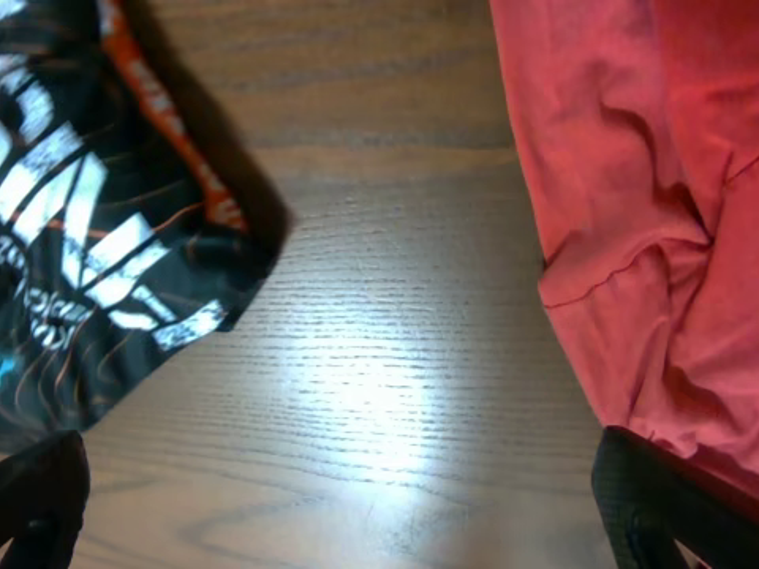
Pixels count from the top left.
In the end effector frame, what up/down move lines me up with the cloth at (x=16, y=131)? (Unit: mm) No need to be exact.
42 mm up

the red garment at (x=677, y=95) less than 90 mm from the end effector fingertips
No

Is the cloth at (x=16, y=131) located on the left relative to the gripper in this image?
Yes

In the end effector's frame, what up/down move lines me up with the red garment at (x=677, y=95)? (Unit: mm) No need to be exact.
56 mm up

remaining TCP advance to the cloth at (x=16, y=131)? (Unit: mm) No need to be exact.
135 mm

